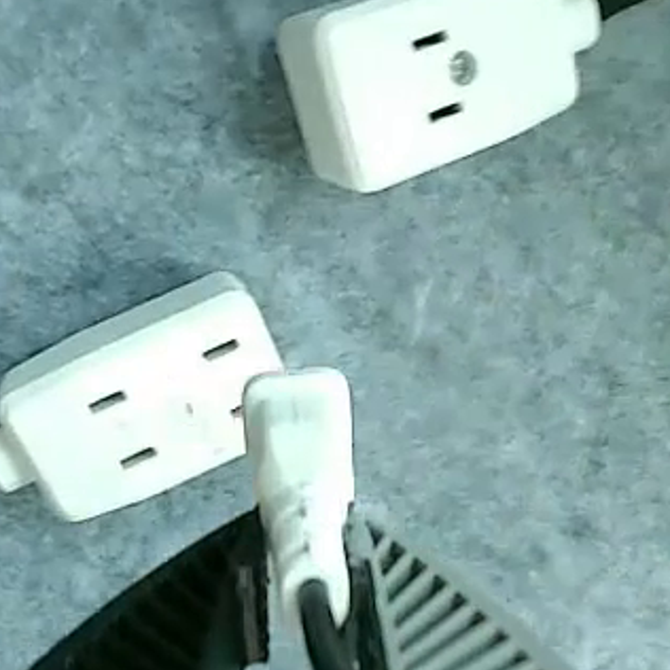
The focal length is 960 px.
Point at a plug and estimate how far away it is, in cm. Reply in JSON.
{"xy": [414, 75], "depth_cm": 16.2}
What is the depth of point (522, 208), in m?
0.203
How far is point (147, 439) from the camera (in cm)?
17.2
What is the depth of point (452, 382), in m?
0.212
